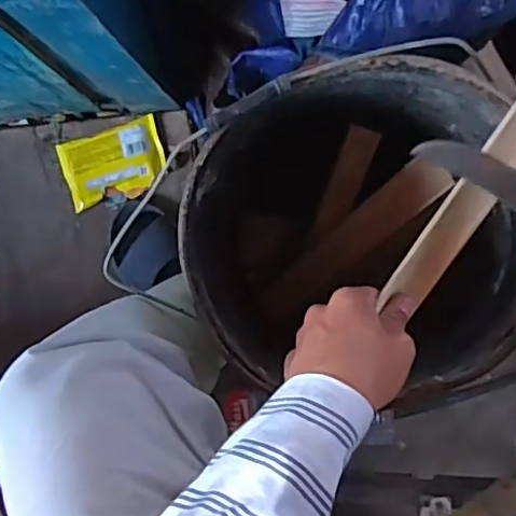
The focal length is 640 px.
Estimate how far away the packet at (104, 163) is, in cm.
89.0
